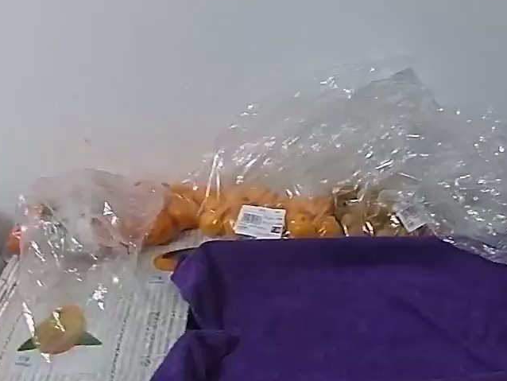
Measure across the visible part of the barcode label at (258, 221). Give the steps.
Actual size ≈ 5.7 cm
Edges: (236, 219), (284, 225)
Apparent size = √((284 − 236)² + (225 − 219)²) = 48 px
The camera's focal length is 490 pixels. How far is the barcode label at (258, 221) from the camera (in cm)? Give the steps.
Depth = focal length × actual size / apparent size = 490 × 5.7 / 48 = 58.2 cm
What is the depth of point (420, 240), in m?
0.524
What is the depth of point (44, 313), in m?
0.412
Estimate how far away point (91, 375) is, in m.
0.390
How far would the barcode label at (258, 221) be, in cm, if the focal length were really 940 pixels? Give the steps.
Depth = focal length × actual size / apparent size = 940 × 5.7 / 48 = 111.6 cm
